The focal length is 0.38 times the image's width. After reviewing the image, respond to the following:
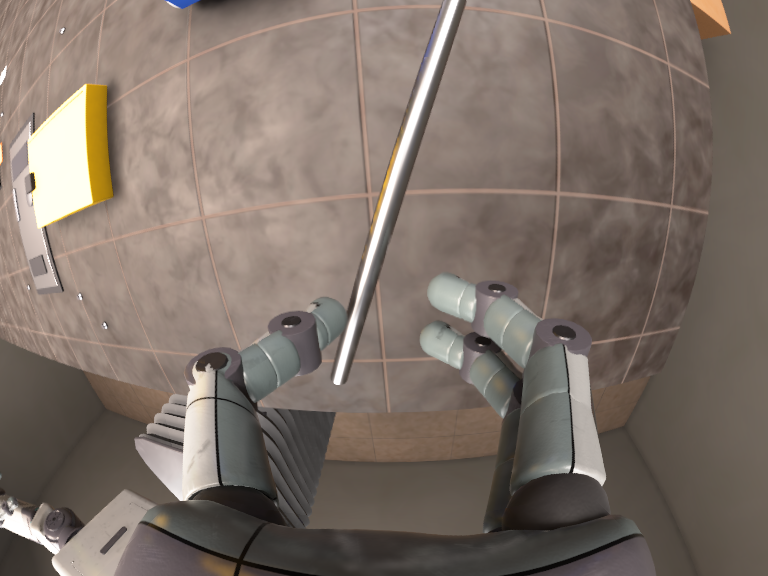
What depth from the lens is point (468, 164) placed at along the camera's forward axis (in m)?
0.210

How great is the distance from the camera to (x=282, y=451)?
0.525m

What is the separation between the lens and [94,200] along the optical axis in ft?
0.651

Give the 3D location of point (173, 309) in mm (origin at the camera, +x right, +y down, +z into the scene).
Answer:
(-245, 25, 283)

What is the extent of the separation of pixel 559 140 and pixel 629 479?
2047mm

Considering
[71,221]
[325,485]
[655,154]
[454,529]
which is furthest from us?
[325,485]

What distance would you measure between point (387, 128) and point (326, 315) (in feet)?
0.529

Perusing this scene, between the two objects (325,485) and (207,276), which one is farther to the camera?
(325,485)

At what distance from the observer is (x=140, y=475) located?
1269 millimetres

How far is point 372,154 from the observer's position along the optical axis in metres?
0.212

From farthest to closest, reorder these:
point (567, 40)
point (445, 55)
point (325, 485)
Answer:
1. point (325, 485)
2. point (567, 40)
3. point (445, 55)

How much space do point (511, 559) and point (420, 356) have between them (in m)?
0.267

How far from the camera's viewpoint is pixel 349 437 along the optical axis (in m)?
1.483

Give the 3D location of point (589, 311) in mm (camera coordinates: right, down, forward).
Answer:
(214, 24, 256)

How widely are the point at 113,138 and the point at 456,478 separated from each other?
6.190ft

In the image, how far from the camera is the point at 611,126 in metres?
0.181

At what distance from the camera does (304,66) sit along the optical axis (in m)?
0.182

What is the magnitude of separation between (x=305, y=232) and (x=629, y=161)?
1.012 ft

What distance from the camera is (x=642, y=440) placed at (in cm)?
120.9

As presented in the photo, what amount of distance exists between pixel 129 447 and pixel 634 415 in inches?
146.06

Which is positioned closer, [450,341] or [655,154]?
[450,341]

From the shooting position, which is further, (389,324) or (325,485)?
(325,485)

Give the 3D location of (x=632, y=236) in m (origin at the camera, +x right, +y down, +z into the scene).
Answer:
(0.249, -0.052, 0.220)
